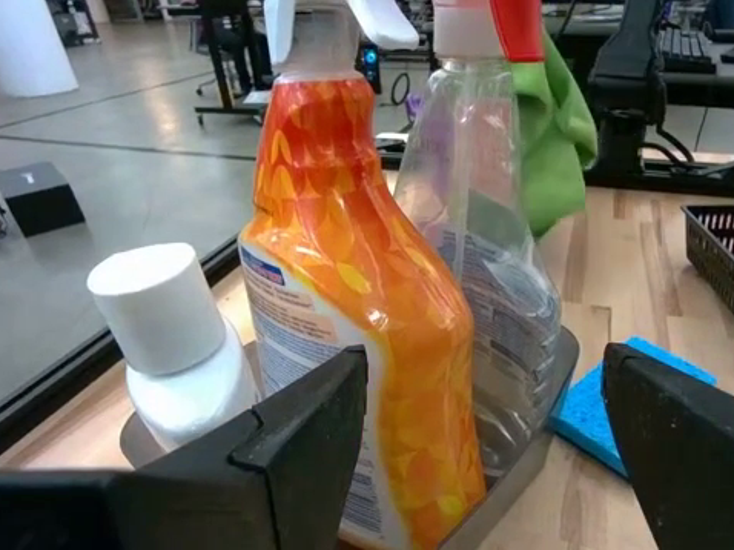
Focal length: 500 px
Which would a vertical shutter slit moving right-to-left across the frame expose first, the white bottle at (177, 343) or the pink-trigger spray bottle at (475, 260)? the pink-trigger spray bottle
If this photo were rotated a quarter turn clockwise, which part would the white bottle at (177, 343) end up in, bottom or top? top
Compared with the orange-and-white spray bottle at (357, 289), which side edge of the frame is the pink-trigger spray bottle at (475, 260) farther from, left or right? left
